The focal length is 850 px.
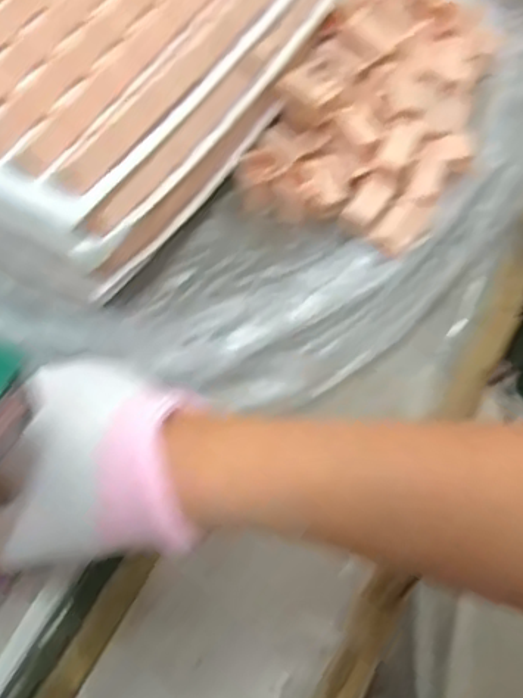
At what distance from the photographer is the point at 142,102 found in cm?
46.2

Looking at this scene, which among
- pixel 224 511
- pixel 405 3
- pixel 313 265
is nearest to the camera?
pixel 224 511

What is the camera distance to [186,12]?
1.630 ft

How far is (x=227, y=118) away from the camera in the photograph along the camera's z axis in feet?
1.678

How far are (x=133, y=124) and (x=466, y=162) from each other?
22.1cm

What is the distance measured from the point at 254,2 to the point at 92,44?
4.21 inches

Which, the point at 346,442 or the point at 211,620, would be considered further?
the point at 211,620

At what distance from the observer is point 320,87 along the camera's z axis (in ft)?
1.765

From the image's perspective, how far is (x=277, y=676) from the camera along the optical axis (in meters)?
0.414

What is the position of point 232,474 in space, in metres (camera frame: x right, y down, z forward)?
(-0.012, 0.049, 0.336)

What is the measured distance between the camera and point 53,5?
500mm

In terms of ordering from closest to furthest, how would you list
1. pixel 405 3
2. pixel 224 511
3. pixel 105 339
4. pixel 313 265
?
1. pixel 224 511
2. pixel 105 339
3. pixel 313 265
4. pixel 405 3

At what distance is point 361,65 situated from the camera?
0.571 meters

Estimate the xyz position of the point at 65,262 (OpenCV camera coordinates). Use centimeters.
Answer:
(-11.0, -4.8, 46.7)

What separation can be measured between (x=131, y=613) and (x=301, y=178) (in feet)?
0.913

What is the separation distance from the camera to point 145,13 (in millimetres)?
495

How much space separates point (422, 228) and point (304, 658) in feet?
0.849

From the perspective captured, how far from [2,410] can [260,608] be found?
0.198 meters

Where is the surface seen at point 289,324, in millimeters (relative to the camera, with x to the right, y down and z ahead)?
(15, -14, 473)

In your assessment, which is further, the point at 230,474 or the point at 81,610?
the point at 81,610

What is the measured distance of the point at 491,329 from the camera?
483mm

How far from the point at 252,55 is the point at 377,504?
1.002ft

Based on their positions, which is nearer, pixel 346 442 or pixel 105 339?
pixel 346 442
